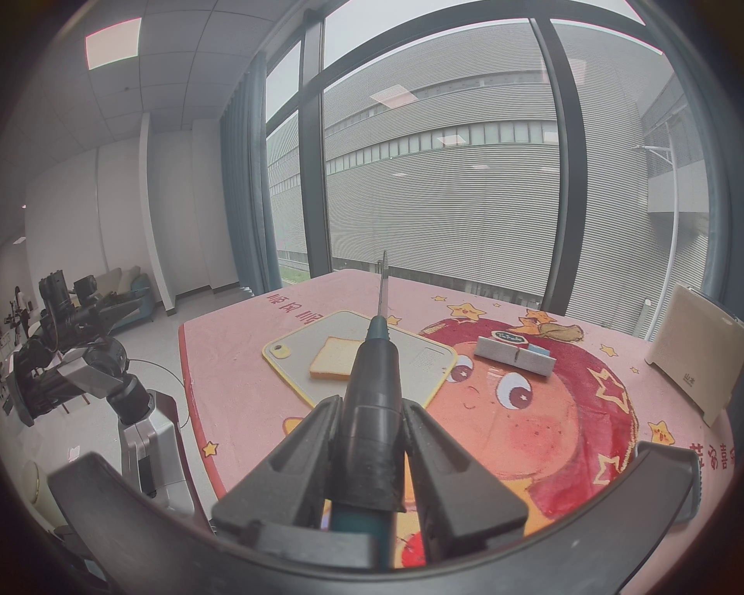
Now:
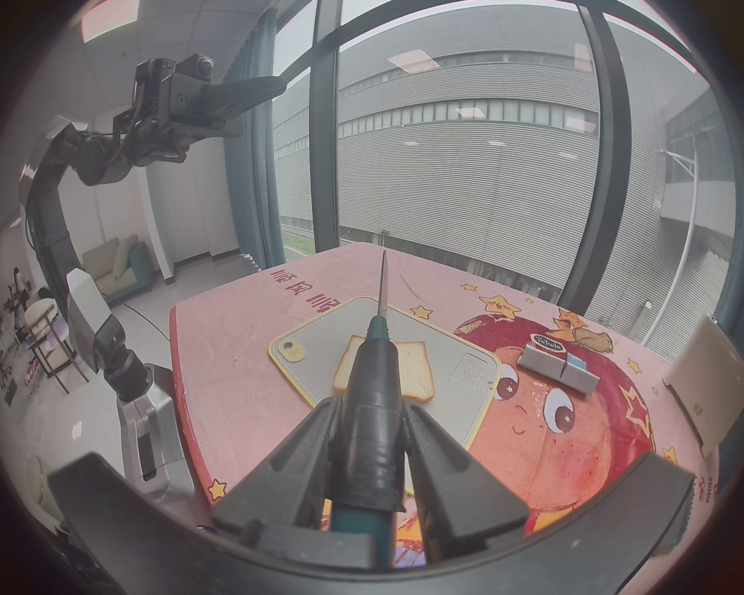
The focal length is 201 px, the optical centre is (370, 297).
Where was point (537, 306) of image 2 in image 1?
[504, 308]
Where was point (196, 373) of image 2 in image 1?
[202, 370]
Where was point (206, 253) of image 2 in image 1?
[207, 287]
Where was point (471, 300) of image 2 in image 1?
[439, 308]
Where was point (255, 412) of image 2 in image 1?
[248, 394]
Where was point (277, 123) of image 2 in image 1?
[270, 162]
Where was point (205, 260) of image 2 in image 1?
[205, 293]
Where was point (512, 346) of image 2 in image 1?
[471, 341]
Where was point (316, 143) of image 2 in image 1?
[308, 181]
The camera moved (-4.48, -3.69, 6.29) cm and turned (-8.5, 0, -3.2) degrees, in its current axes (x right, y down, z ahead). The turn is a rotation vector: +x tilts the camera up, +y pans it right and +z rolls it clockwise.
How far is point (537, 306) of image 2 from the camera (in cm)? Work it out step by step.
Match in image 1: (504, 308)
Lens distortion: too large to triangulate
Estimated depth ≈ 35.6 cm
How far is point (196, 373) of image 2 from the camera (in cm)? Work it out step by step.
Match in image 1: (202, 370)
Lens distortion: too large to triangulate
Estimated depth ≈ 20.2 cm
